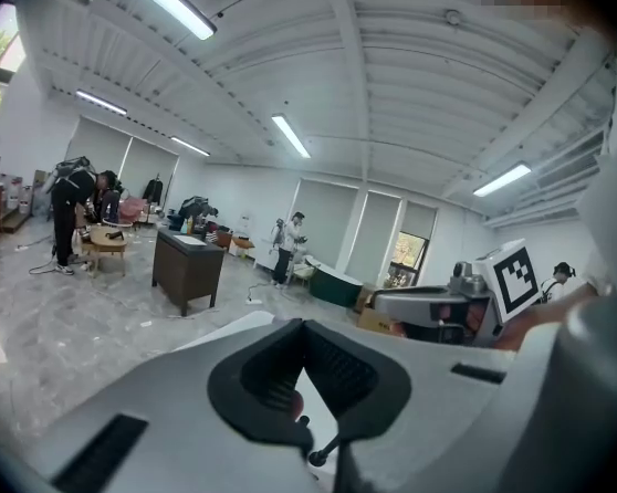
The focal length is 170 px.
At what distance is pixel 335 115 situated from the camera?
205.2 cm

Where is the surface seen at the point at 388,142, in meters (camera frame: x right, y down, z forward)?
(1.331, -1.706, 2.319)

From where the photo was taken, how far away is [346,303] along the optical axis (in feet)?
10.939

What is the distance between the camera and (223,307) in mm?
1976

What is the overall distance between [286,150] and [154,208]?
4975 millimetres

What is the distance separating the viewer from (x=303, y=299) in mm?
3140

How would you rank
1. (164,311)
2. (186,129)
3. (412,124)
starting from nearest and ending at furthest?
(164,311) → (412,124) → (186,129)

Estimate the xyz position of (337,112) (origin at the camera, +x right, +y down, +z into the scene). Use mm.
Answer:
(433, -1913, 1965)

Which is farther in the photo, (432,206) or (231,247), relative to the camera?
(231,247)

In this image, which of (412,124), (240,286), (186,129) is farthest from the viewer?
(186,129)

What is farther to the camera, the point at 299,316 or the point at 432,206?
the point at 432,206

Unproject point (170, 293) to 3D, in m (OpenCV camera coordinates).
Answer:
(-1.568, 0.554, 1.543)

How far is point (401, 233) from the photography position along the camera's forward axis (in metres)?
3.796

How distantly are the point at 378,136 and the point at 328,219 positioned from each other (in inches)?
90.93

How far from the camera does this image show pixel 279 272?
338.2 centimetres

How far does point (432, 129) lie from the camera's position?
1.660 metres

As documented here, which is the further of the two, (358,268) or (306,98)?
(358,268)

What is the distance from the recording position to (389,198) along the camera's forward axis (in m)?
3.808

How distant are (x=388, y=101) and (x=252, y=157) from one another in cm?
431.0

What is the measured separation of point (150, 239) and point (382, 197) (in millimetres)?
5976

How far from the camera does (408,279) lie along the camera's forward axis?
376.9 cm

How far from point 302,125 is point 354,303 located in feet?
11.654

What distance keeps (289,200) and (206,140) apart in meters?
3.028
